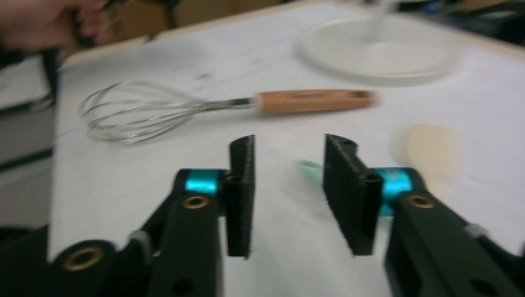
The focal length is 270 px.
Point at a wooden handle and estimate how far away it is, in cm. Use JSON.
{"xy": [308, 100], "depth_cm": 25.2}
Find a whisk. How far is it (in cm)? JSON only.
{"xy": [135, 109], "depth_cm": 29.2}
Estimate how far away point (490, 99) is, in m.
0.27
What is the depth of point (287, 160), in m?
0.22
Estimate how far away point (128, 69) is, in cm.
37.1
